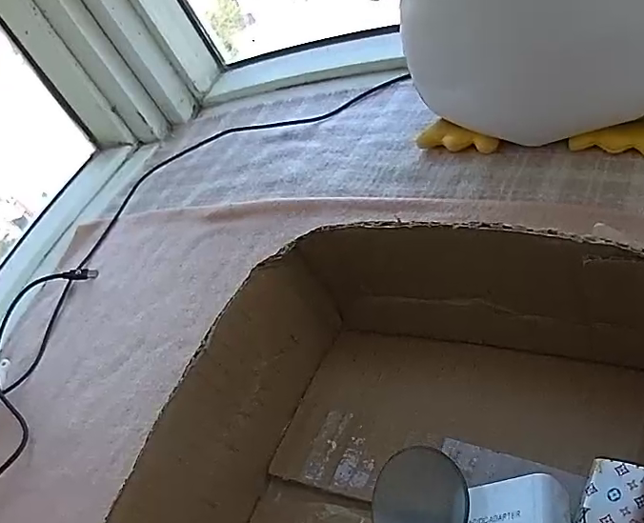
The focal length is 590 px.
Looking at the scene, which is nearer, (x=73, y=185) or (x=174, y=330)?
(x=174, y=330)

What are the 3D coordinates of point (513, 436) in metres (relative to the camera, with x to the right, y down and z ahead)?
(0.070, 0.063, 0.199)

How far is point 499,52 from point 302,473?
23.9cm

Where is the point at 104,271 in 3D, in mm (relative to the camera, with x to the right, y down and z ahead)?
(-180, 0, 467)

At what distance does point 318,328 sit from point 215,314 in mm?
98

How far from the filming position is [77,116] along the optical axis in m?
0.603

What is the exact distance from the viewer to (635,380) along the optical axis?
0.192 m

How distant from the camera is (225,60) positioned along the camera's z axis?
618 mm

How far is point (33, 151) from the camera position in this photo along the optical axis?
57.2 centimetres

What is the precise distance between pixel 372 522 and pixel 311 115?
37.1cm

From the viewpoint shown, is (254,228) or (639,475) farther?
(254,228)

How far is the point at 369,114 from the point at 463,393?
281 mm

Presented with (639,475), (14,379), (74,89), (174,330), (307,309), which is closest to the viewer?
(639,475)

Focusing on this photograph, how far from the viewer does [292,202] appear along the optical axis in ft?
1.269

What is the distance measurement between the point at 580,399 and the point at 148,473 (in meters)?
0.164

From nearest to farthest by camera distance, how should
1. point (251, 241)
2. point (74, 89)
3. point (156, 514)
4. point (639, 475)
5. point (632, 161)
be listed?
point (639, 475) → point (156, 514) → point (632, 161) → point (251, 241) → point (74, 89)

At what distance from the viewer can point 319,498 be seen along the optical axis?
0.220 meters

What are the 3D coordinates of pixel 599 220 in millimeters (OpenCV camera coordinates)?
(133, -26, 266)

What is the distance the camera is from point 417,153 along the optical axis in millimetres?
377

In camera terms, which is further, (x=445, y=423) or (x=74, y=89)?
(x=74, y=89)

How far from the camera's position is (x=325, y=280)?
0.263m

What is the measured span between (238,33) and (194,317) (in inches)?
14.21

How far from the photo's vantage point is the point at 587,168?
30.1cm
